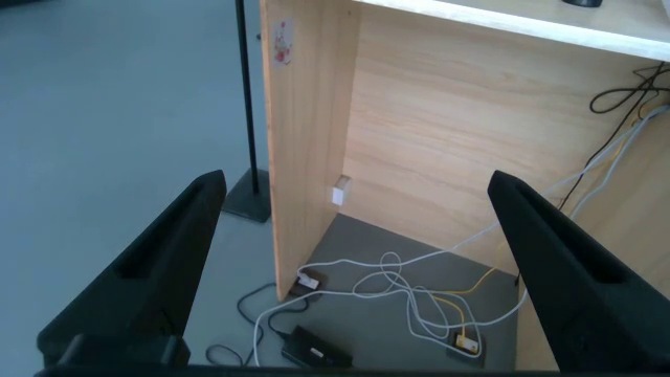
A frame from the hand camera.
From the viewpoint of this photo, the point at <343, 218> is 145.2 cm away.
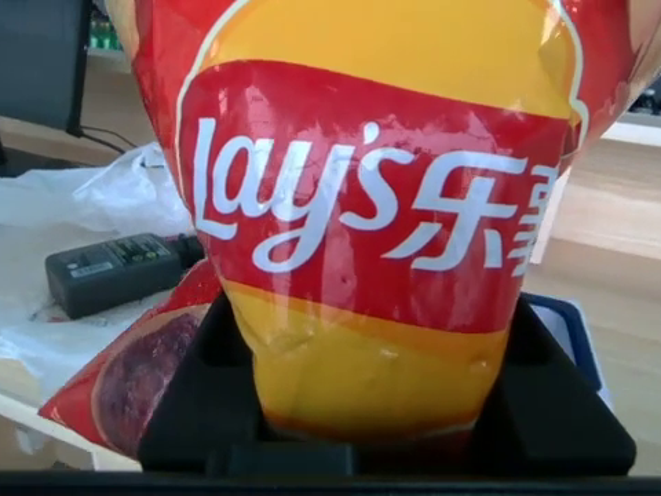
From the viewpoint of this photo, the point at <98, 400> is 11.2 cm away.
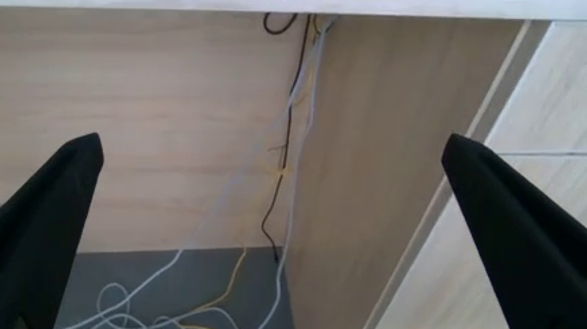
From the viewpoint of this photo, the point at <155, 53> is 85.0 cm away.
